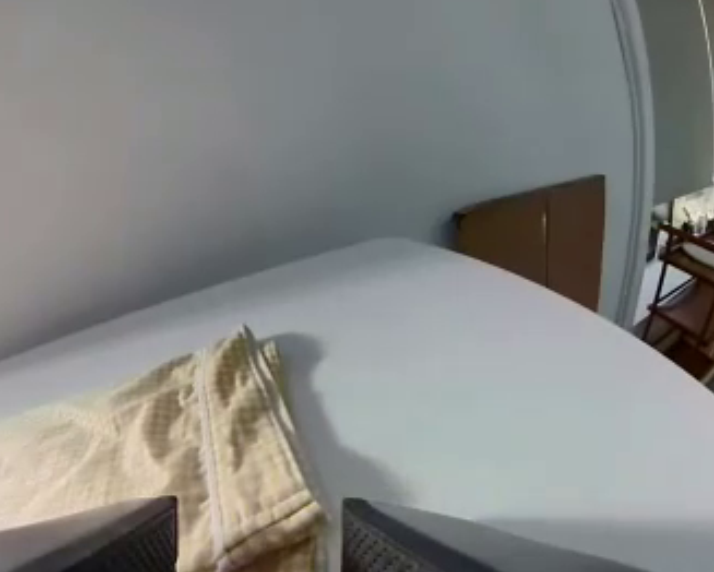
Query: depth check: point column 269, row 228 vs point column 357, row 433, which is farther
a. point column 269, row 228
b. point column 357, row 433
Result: a. point column 269, row 228
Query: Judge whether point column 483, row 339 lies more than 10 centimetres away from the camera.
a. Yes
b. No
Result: a. Yes
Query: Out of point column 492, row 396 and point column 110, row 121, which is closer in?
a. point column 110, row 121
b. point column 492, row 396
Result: b. point column 492, row 396
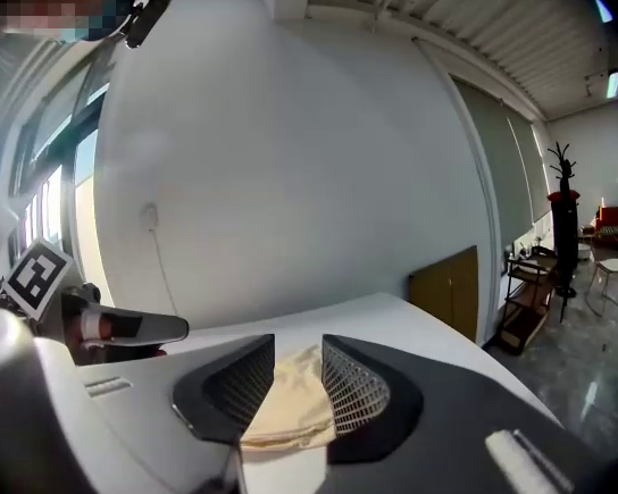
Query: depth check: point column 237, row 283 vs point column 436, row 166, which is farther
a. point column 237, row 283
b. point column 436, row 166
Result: b. point column 436, row 166
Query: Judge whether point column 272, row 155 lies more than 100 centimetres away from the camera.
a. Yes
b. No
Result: b. No
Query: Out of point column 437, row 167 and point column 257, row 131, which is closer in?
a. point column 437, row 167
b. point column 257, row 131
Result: b. point column 257, row 131
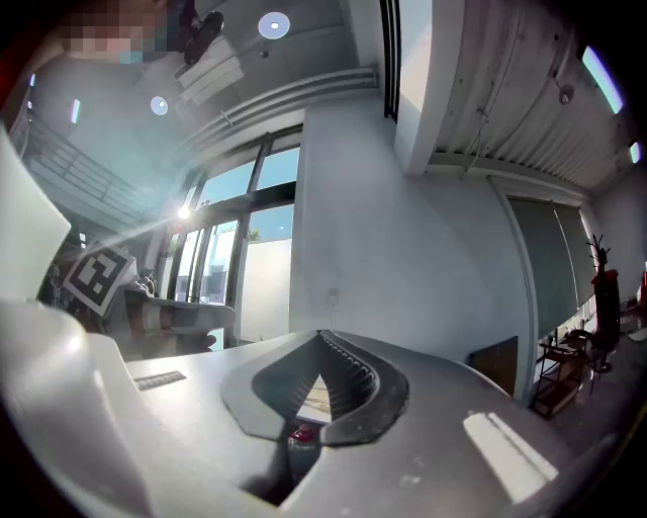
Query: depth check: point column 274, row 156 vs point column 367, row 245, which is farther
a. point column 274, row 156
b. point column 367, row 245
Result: a. point column 274, row 156
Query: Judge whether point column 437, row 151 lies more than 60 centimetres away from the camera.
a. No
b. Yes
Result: b. Yes
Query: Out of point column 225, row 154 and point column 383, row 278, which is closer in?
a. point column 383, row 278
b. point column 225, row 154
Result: a. point column 383, row 278
